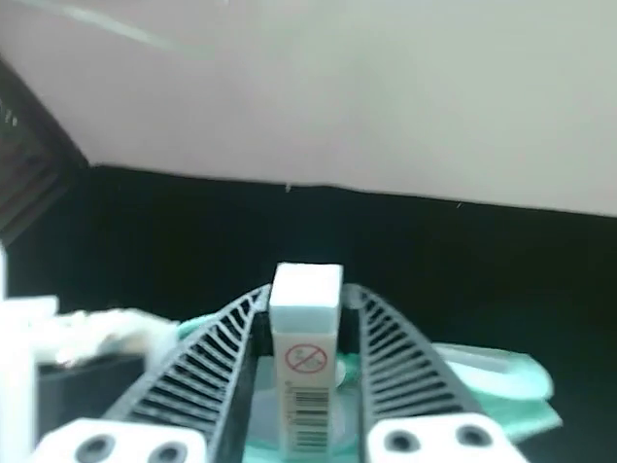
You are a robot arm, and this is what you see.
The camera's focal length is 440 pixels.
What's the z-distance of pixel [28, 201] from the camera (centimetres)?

64.6 centimeters.

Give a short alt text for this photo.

Robot gripper holding a small white box

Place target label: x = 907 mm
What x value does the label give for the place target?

907 mm

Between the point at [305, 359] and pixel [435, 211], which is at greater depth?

Pixel [435, 211].

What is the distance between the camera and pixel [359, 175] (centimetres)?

46.7 centimeters.

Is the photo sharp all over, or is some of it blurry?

Some of it is blurry, and fine details are soft throughout.

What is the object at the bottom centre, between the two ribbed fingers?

It is a narrow white box with a barcode and a red crossed-out circle printed on it.

